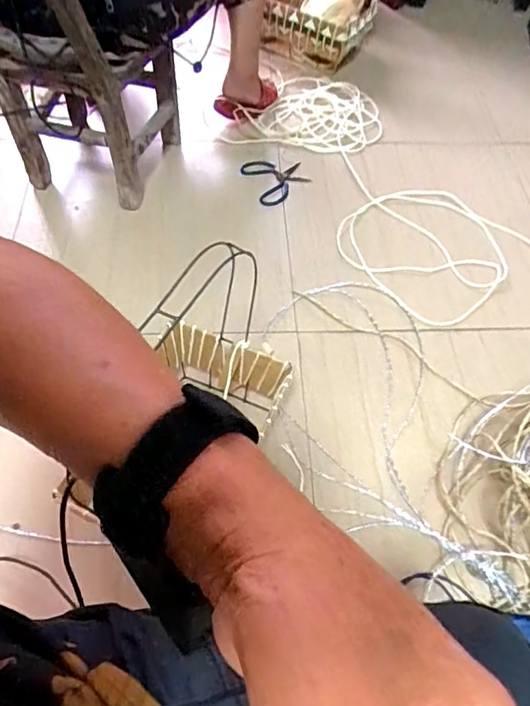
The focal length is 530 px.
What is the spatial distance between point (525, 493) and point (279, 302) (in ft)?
1.823

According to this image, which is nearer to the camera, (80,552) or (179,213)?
(80,552)

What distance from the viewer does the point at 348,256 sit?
1164 millimetres

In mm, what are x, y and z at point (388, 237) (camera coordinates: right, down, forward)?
(280, -261, 1192)

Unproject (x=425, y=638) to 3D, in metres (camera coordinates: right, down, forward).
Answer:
(0.044, 0.079, 0.146)

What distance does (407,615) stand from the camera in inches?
5.87

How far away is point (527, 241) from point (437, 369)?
0.467 meters

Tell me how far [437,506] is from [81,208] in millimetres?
965

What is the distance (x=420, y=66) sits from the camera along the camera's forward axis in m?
1.426

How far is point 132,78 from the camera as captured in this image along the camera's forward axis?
111.6cm

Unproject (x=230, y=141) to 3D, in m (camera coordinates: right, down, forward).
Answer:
(-0.088, -0.549, 1.366)

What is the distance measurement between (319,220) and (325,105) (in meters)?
0.408

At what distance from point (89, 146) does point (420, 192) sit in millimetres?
779

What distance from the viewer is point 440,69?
141.3 centimetres

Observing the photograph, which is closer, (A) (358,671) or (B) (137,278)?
(A) (358,671)

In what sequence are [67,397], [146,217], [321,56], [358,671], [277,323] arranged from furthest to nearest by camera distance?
1. [321,56]
2. [146,217]
3. [277,323]
4. [67,397]
5. [358,671]

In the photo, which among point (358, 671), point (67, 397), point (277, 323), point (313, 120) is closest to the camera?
point (358, 671)

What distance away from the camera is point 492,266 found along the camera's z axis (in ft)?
3.808

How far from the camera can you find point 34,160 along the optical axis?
1.213 meters

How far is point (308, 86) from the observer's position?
5.054 feet

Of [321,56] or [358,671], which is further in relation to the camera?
[321,56]

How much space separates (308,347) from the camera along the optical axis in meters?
1.044

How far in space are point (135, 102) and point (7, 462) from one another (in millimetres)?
893
